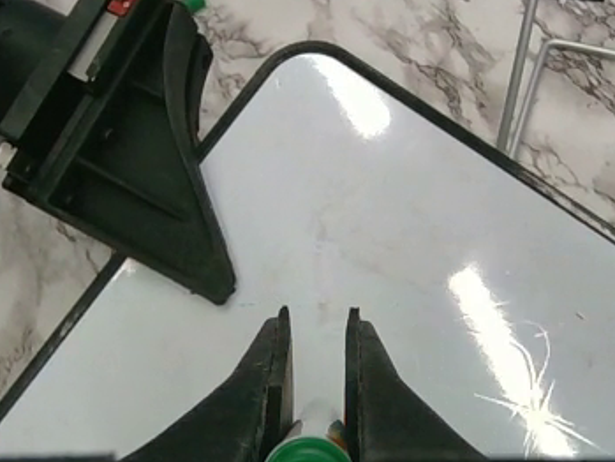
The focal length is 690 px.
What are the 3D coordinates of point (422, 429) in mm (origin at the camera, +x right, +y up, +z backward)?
(15, -25, -88)

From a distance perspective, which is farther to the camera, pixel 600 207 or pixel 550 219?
pixel 600 207

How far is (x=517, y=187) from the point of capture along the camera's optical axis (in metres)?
0.271

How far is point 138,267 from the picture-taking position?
0.290 metres

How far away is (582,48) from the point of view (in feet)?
1.289

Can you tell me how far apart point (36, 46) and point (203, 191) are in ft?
0.300

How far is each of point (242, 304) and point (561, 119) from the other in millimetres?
217

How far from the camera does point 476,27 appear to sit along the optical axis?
1.366 feet

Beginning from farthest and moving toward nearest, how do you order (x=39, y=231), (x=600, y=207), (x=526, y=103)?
(x=39, y=231) > (x=526, y=103) > (x=600, y=207)

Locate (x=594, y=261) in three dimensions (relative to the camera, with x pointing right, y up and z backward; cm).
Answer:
(11.1, -1.2, -25.9)

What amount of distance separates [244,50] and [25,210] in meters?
0.166

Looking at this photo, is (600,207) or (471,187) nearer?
(471,187)

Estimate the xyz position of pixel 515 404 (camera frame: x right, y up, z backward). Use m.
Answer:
(0.078, -0.065, -0.252)

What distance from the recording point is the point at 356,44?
1.406ft

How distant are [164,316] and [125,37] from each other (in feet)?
0.362

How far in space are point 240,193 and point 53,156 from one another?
0.073 m

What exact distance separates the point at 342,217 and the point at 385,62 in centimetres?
17.1

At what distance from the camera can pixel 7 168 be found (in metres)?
0.263

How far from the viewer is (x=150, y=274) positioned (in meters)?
0.288

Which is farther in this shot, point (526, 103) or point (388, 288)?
point (526, 103)

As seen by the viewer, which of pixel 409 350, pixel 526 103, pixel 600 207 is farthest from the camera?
pixel 526 103

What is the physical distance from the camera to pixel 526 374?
25.4cm

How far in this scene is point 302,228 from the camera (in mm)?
282
